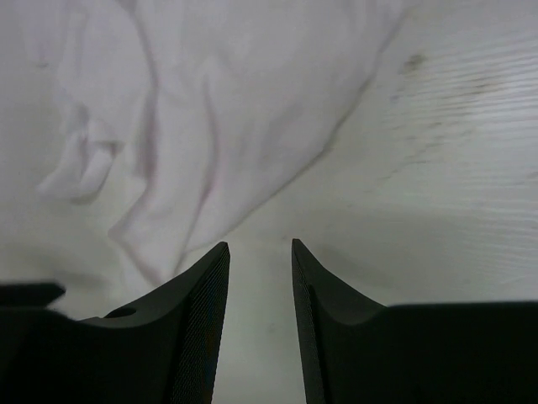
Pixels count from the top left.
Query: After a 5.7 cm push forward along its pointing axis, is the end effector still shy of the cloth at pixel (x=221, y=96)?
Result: Yes
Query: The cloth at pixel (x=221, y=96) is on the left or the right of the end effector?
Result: The cloth at pixel (x=221, y=96)? left.
